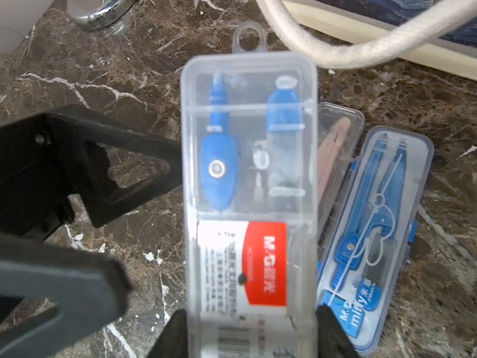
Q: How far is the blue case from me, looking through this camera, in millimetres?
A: 200
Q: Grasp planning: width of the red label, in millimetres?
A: 13
